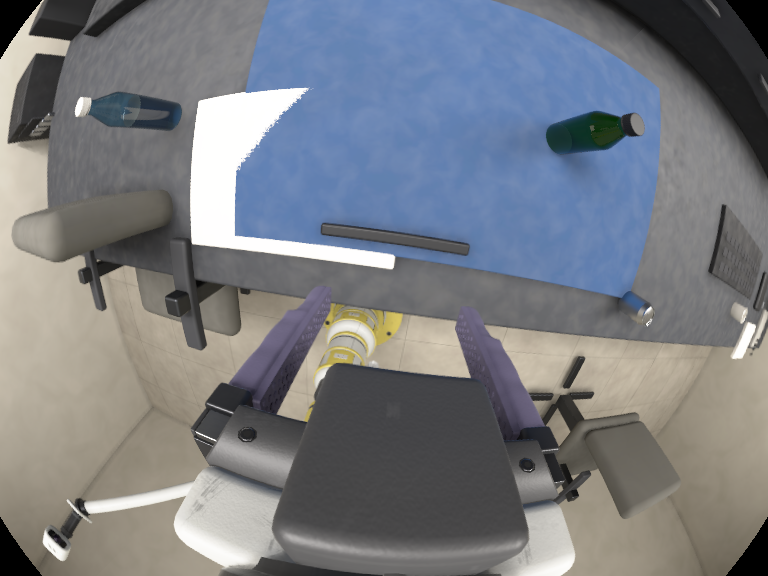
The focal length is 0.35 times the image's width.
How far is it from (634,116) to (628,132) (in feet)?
0.08

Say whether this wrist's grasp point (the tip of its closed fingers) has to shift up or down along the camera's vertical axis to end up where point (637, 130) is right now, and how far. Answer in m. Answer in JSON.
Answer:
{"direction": "up", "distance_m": 0.201}

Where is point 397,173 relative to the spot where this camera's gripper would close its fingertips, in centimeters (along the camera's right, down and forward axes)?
(1.5, -20.2, 25.0)

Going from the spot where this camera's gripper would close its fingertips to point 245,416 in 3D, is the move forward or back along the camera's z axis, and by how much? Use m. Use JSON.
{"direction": "back", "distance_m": 0.113}

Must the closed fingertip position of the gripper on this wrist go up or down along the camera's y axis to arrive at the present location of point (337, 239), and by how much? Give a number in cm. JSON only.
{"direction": "up", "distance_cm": 9.9}

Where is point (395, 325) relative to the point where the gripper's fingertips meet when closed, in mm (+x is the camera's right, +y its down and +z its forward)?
(51, 175, 1170)

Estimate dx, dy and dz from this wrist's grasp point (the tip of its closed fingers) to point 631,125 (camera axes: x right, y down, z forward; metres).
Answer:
(0.285, -0.204, 0.010)

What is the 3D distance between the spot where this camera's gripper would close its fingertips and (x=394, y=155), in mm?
332

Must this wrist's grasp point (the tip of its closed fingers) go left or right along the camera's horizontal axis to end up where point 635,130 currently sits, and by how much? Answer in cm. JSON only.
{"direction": "right", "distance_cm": 29.2}

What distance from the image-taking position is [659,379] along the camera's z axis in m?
1.47

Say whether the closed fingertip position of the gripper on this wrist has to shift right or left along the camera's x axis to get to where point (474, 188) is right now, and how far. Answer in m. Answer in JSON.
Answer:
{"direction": "right", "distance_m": 0.146}

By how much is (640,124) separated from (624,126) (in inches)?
0.95

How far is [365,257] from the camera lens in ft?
1.56

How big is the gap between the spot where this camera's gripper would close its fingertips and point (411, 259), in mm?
328

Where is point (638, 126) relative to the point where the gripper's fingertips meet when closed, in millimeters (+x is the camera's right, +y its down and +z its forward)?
(299, -207, 8)

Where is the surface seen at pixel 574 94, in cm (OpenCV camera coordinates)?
(36.0, -36.6, 32.4)

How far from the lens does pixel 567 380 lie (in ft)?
4.68

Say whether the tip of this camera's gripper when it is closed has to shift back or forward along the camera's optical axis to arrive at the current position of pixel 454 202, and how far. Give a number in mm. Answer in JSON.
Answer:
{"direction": "forward", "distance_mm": 260}

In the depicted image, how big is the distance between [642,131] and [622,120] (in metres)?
0.03

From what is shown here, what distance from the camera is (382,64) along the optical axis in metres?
0.35
